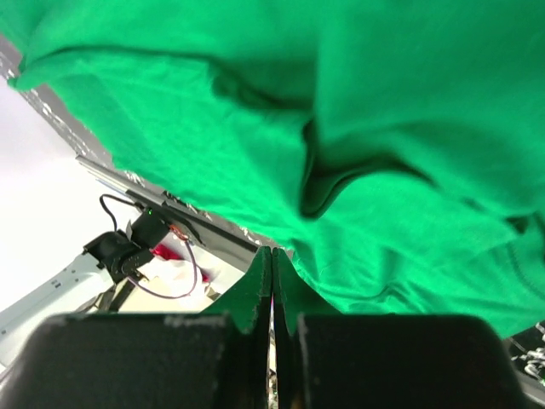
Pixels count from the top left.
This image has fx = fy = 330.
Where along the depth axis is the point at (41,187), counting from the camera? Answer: About 0.755 metres.
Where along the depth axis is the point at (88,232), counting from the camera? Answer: About 0.890 metres.
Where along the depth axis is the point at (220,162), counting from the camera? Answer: About 0.312 metres.
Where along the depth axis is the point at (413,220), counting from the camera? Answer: About 0.179 metres.
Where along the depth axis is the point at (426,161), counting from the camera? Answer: About 0.137 metres.
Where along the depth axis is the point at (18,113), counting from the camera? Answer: About 0.666 metres.
